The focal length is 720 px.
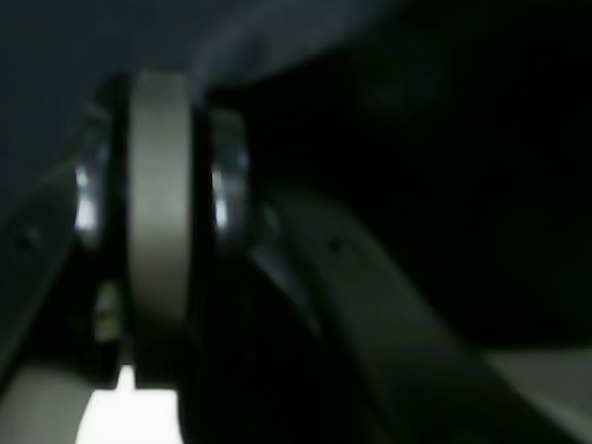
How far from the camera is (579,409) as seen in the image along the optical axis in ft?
0.561

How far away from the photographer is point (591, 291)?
6.67 inches

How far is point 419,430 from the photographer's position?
0.200 feet

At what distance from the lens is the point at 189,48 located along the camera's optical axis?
243mm

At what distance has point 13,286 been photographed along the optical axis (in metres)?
0.075

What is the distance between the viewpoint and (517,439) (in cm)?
6.2

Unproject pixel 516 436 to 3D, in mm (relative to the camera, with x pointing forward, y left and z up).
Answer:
(62, -17, -17)

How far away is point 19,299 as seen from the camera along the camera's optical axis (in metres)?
0.073

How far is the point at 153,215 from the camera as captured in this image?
9.3 centimetres

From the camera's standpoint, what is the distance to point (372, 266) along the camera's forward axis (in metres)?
0.081
